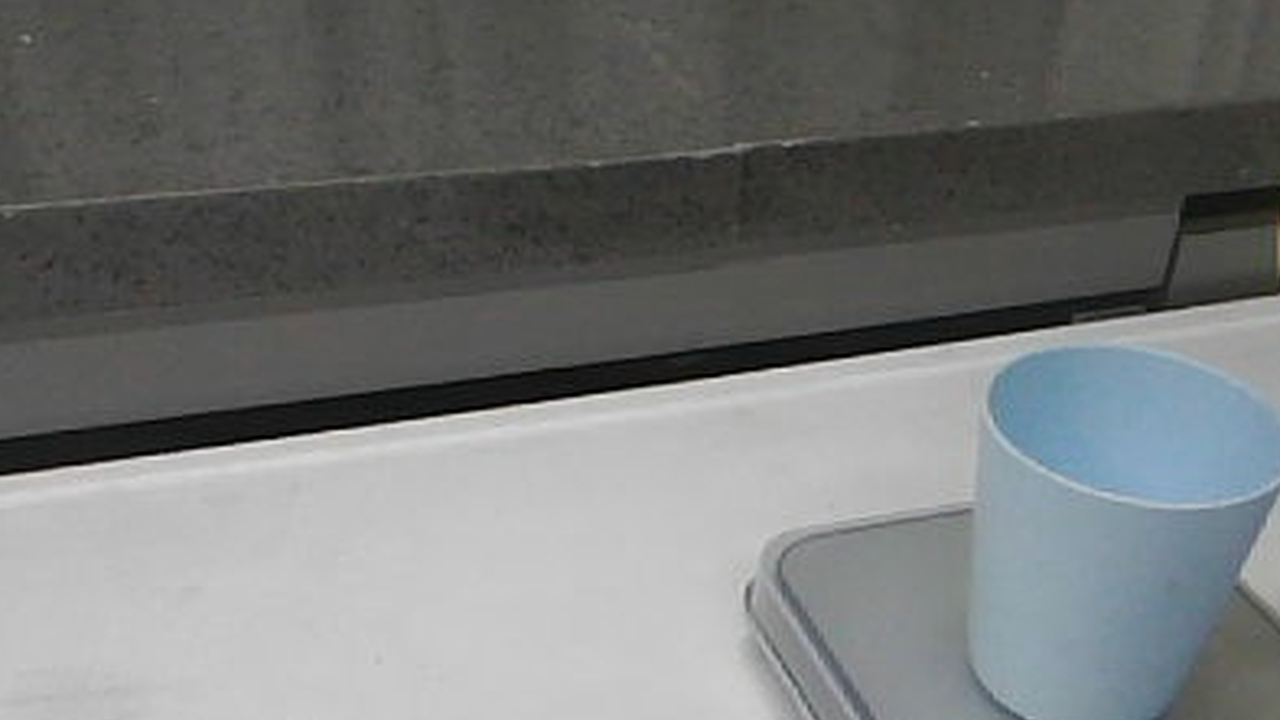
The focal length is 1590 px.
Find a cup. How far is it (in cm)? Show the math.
Position in the image: (1131, 467)
Edges: (1018, 711), (1169, 358)
Size in the image = √((1169 − 1018)² + (711 − 358)²) = 384 px
Physical size ≈ 10.0 cm
Distance from the camera = focal length × physical size ÷ size in the image = 1590 × 10.0 ÷ 384 = 41.4 cm
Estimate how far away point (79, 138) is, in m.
0.54
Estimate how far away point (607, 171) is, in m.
0.56
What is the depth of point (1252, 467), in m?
0.40
